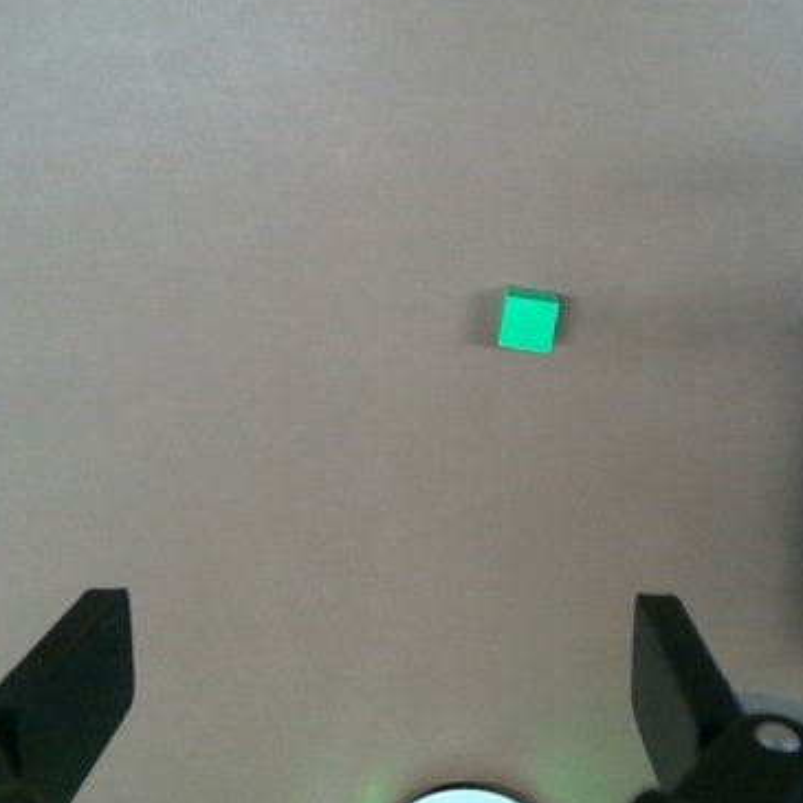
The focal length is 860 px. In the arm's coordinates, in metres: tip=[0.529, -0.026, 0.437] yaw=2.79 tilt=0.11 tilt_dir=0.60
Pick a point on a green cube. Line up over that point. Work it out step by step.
Green cube: pixel (529, 322)
Spot straight below the gripper: (463, 305)
Offset right in the image ≈ 0.044 m
Offset up in the image ≈ -0.009 m
Image right, in the arm's axes = (cos(yaw), sin(yaw)) = (cos(2.79), sin(2.79)) = (-0.939, 0.344)
Image up, in the arm's axes = (-sin(yaw), cos(yaw)) = (-0.344, -0.939)
Move = offset right · image right + offset up · image up = 0.044 · (-0.939, 0.344) + (-0.009) · (-0.344, -0.939) = (-0.038, 0.024) m
Goal = tip + move = (0.529, -0.026) + (-0.038, 0.024) = (0.491, -0.002) m
Length of the move = √((-0.038)² + 0.024²) = 0.045 m
Lined up to begin with (within 0.02 m)? 0.045 ≥ 0.02, so no
